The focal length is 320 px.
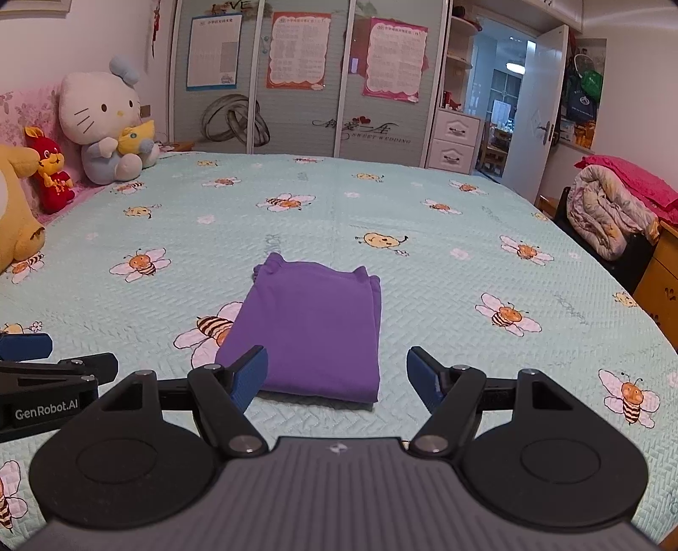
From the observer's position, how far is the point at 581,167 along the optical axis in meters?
1.427

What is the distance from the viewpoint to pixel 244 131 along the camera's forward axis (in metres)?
2.138

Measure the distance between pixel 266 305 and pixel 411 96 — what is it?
2.127 meters

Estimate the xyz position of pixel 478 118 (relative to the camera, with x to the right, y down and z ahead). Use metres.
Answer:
(1.051, -1.242, 2.063)

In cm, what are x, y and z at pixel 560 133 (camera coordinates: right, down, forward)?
(192.4, -127.2, 207.5)

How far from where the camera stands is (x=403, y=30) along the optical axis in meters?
1.714

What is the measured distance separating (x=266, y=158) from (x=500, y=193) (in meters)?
1.119

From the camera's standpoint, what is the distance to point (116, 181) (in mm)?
1038

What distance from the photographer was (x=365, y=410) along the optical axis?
1.258 feet

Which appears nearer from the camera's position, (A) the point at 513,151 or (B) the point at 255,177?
(B) the point at 255,177

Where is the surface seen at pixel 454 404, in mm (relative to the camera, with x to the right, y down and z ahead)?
(28, 32, 71)

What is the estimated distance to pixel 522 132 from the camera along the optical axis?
2448 mm

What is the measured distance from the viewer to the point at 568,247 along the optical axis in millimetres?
912

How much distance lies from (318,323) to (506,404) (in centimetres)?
41.7

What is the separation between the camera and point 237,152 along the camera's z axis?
7.289 ft

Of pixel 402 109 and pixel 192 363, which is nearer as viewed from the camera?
pixel 192 363

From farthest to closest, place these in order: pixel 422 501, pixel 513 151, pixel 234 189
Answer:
pixel 513 151, pixel 234 189, pixel 422 501

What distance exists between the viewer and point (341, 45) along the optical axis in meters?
1.803

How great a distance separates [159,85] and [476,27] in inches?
98.63

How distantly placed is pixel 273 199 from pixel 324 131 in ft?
4.842

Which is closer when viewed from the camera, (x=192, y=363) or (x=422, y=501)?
(x=422, y=501)

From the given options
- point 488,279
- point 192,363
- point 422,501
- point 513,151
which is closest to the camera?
point 422,501

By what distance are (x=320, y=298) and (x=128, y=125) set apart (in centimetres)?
122.5
